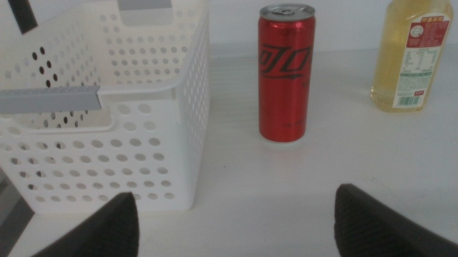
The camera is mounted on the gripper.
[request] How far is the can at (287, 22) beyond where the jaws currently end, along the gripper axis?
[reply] That'd be 204 mm.
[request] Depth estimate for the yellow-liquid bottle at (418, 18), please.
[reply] Looks like 340 mm.
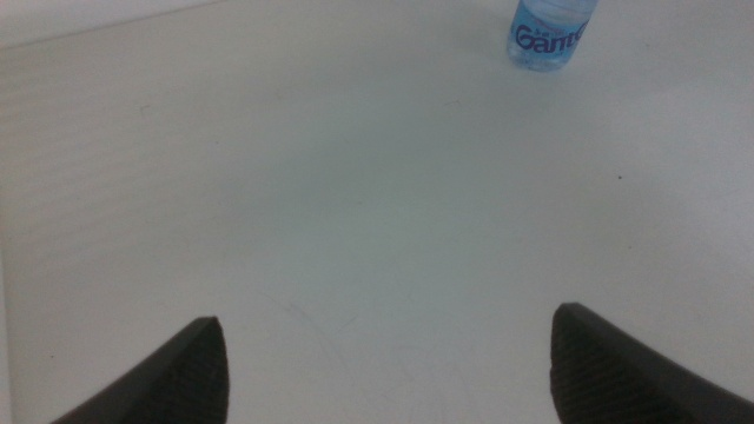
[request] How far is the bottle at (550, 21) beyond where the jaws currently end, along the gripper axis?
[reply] That'd be 384 mm.
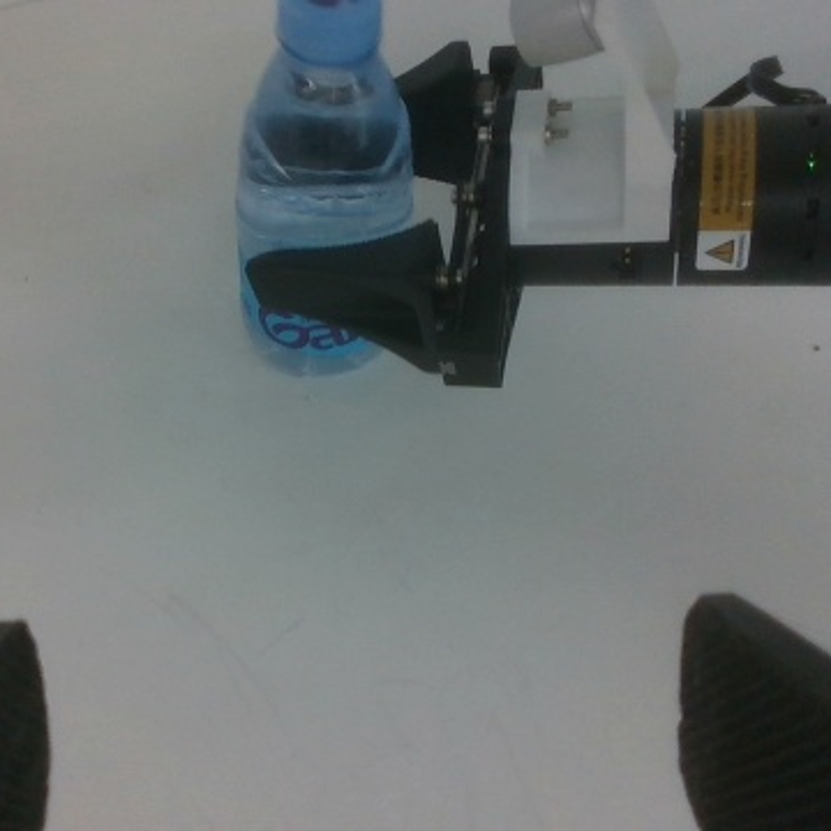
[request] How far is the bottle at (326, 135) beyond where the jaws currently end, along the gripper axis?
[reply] That'd be 242 mm.
